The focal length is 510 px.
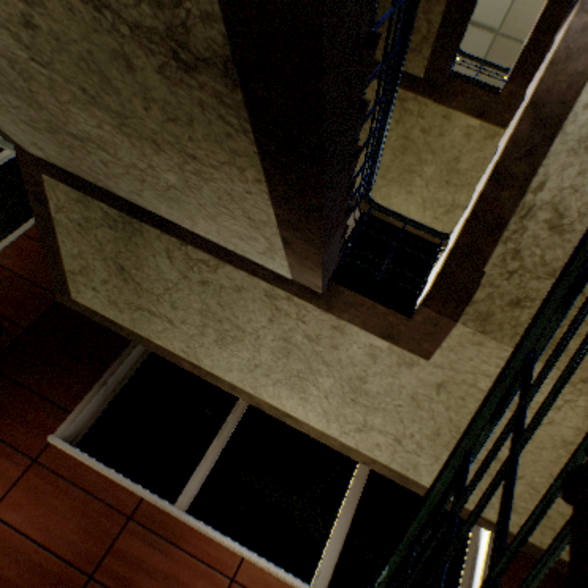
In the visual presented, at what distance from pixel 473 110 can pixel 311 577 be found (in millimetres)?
5088

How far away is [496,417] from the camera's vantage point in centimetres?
134

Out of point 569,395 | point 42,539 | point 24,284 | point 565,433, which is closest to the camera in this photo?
point 569,395

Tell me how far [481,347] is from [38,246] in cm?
502

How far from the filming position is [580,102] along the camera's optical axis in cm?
278

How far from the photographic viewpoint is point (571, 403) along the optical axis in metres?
3.27

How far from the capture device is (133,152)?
235 cm

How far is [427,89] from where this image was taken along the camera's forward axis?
581cm

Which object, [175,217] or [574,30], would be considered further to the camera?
[175,217]

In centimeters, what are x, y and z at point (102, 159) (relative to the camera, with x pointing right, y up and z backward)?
(-108, 76, -281)

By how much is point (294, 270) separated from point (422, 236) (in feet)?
14.8

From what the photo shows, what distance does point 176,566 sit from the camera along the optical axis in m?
4.17

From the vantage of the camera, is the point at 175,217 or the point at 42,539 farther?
the point at 42,539

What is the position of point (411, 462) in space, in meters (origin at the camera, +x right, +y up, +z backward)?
(1.04, -1.50, -4.59)

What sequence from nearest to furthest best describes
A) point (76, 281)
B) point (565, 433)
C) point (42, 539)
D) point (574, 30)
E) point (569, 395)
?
point (574, 30) < point (569, 395) < point (565, 433) < point (42, 539) < point (76, 281)

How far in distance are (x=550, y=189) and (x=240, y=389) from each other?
330 cm

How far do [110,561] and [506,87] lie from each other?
5920 millimetres

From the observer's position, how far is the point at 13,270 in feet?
18.4

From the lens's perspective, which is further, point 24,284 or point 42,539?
point 24,284

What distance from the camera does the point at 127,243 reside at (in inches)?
164

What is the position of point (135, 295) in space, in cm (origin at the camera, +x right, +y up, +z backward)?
(-148, -1, -468)

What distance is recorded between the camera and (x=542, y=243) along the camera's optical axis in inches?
118

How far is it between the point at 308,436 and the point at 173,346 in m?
1.66
